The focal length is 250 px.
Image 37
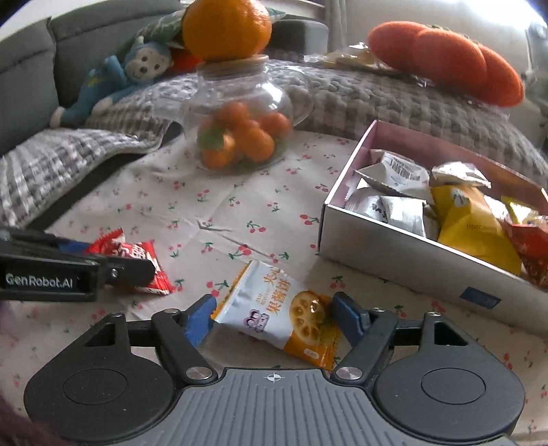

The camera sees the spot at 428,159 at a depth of 256 millimeters.
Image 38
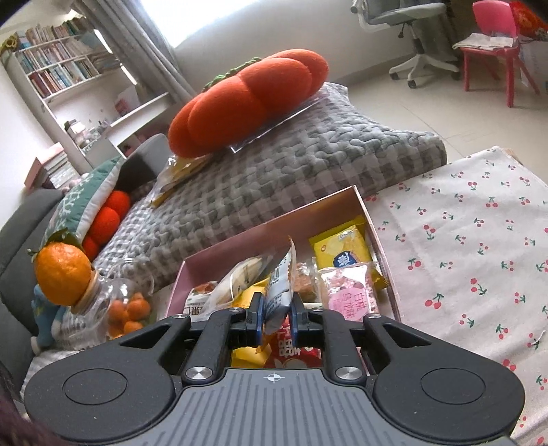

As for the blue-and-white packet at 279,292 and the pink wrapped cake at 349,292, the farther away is the pink wrapped cake.
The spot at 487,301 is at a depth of 146 millimeters.
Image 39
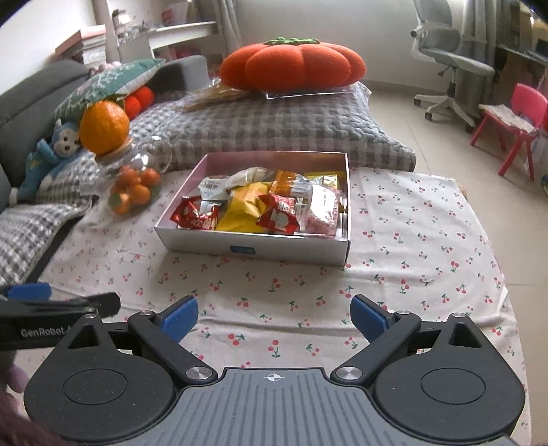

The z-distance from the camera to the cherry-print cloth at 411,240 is 310 millimeters.
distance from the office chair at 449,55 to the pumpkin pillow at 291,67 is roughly 1333 millimeters
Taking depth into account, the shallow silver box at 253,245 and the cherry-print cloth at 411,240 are 209 millimeters apart.
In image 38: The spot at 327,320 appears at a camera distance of 91 millimeters.
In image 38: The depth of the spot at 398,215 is 258 millimeters.
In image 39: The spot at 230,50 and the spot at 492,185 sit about 1995 millimeters from each other.
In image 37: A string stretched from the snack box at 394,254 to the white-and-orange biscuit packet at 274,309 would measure 82 millimeters.
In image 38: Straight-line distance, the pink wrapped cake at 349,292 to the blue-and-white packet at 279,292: 61 millimeters.
